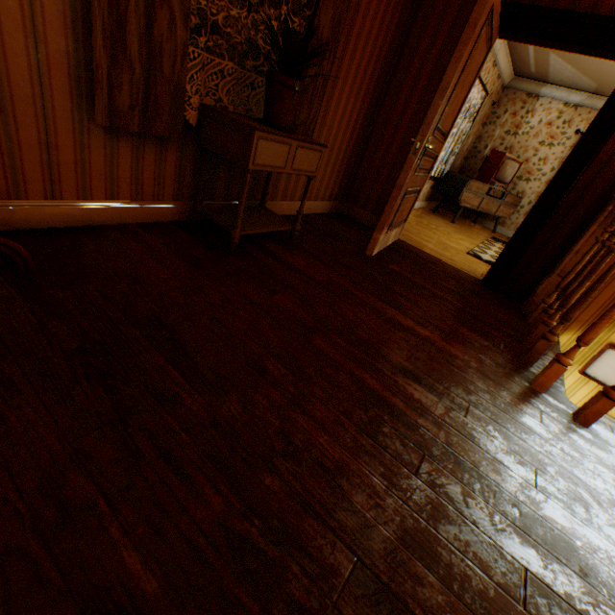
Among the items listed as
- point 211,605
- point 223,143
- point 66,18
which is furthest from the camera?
point 223,143

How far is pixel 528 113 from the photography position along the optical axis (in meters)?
7.30

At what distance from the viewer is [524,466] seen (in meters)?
1.45

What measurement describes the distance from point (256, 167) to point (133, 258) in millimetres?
965

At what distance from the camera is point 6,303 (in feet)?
4.26

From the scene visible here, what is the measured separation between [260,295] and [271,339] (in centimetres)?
43

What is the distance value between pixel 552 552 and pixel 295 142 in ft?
8.27

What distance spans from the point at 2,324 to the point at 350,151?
380 centimetres

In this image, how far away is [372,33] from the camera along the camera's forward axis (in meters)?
3.07

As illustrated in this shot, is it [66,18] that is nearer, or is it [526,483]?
[526,483]

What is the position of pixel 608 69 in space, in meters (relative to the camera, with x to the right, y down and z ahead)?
(5.17, -4.08, 5.28)

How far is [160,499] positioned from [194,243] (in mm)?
1775

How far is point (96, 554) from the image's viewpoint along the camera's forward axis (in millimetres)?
756

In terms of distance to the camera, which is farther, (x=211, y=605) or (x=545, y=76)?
(x=545, y=76)

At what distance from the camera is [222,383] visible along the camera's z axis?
1.30 m

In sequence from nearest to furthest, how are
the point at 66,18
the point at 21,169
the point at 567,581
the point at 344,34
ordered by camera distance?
1. the point at 567,581
2. the point at 66,18
3. the point at 21,169
4. the point at 344,34

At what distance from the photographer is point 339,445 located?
1.23m

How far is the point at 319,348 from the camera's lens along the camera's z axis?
1.71m

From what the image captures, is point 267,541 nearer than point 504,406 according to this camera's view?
Yes

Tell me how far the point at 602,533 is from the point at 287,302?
182 centimetres

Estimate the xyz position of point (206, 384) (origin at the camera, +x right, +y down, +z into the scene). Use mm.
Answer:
(-420, 320, 1272)

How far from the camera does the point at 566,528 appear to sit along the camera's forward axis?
1.24m

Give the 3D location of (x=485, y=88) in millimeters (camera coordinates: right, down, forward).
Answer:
(3589, -4402, 6191)
